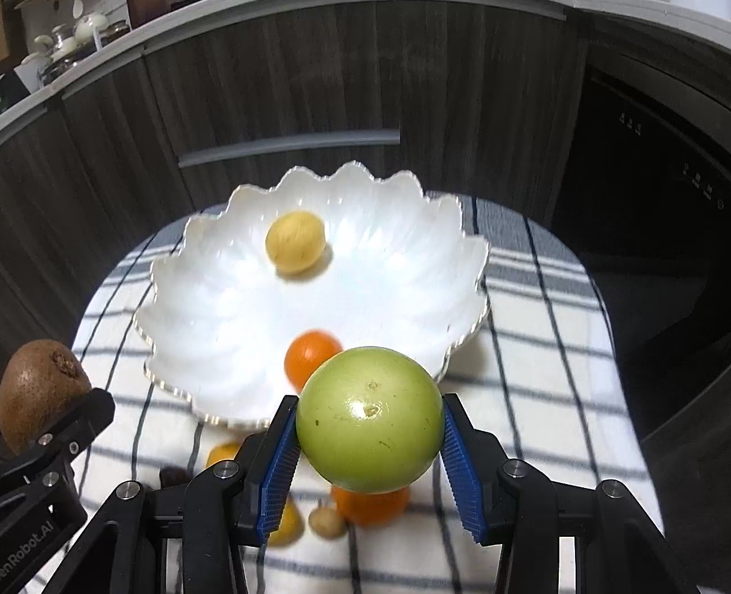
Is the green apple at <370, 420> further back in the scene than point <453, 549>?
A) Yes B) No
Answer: B) No
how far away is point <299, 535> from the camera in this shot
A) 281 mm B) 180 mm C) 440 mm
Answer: B) 180 mm
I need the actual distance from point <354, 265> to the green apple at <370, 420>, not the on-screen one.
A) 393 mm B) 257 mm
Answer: B) 257 mm
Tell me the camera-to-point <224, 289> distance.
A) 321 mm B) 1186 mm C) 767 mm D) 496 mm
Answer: A) 321 mm
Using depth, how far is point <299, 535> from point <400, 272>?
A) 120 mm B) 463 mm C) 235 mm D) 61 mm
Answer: C) 235 mm
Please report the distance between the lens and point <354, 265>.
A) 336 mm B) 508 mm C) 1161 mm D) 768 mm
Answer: A) 336 mm
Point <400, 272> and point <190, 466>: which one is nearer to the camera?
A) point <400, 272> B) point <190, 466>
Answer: B) point <190, 466>
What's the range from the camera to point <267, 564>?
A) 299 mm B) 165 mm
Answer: B) 165 mm
